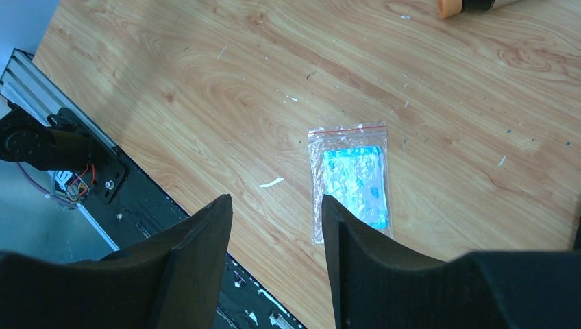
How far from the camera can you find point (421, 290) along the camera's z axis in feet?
0.15

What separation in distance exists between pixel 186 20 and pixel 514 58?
1.360 feet

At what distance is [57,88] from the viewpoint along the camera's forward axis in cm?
53.5

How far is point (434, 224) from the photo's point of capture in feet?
0.98

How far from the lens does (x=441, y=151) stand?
30.0 centimetres

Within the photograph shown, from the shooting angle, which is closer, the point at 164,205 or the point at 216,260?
the point at 216,260

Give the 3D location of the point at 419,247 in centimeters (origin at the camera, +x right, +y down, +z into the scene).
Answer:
(13.6, 8.8, 30.2)

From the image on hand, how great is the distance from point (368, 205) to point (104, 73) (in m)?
0.47

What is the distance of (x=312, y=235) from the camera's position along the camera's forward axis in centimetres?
34.3

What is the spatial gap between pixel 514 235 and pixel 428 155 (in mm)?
106

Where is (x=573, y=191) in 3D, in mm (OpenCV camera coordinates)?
(255, 26, 260)

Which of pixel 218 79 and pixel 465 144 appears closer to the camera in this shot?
pixel 465 144

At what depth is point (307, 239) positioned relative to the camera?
0.35 meters

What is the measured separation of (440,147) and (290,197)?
0.17 metres

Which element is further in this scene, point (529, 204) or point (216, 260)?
point (529, 204)

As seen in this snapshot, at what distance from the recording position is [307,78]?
0.36 meters

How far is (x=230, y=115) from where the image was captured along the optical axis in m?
0.40
